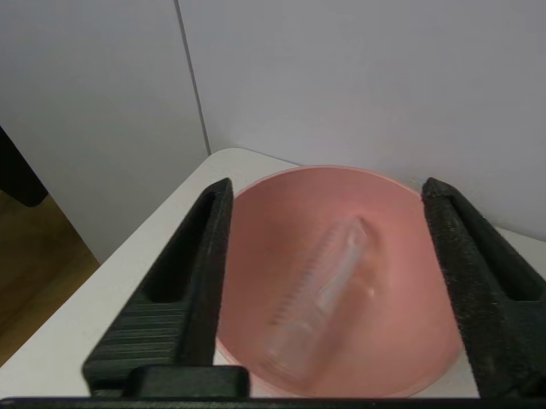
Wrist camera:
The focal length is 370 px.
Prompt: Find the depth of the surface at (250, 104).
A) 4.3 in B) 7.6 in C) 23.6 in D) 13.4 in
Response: D) 13.4 in

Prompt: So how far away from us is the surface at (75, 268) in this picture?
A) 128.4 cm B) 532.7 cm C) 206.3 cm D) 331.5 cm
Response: A) 128.4 cm

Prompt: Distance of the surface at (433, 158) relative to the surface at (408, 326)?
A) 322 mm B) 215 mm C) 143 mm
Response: C) 143 mm

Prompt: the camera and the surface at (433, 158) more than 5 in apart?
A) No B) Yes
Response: B) Yes

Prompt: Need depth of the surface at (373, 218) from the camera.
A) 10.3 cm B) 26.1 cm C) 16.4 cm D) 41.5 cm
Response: B) 26.1 cm

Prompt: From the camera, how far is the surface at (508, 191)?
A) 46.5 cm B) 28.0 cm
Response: B) 28.0 cm

